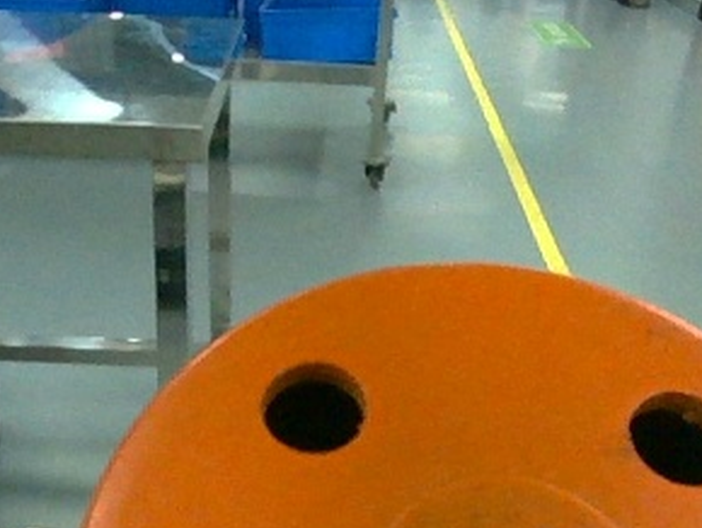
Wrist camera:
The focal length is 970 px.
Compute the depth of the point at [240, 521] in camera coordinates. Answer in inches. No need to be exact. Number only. 3
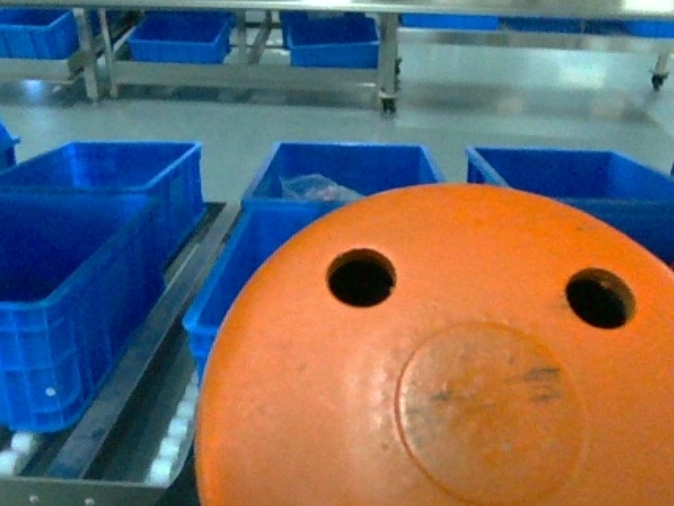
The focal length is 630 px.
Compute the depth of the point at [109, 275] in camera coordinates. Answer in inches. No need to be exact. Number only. 32
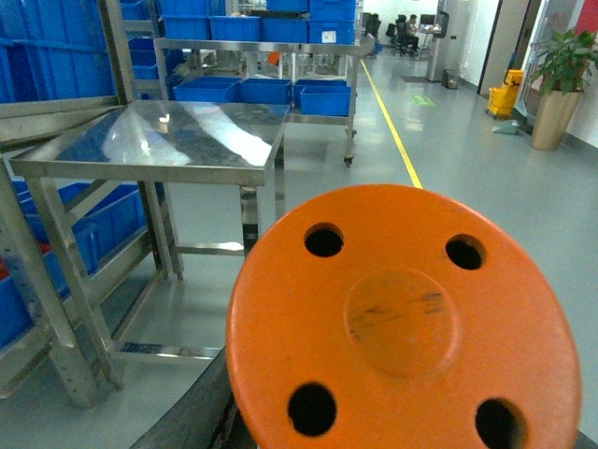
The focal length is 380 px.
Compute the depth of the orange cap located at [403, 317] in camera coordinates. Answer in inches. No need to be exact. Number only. 3
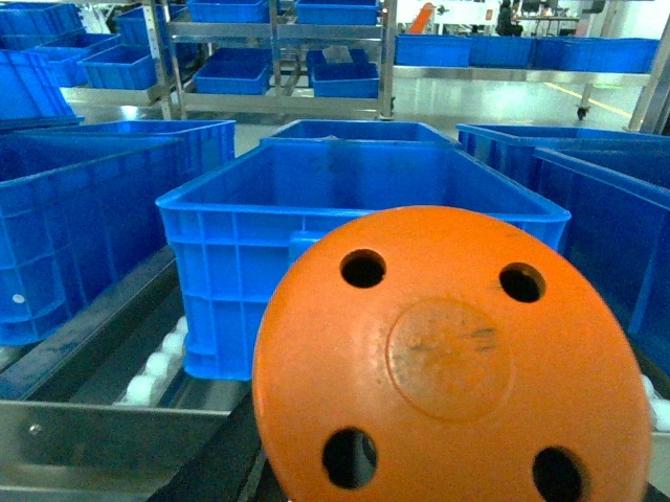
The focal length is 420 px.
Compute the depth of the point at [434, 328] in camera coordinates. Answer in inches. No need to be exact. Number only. 3
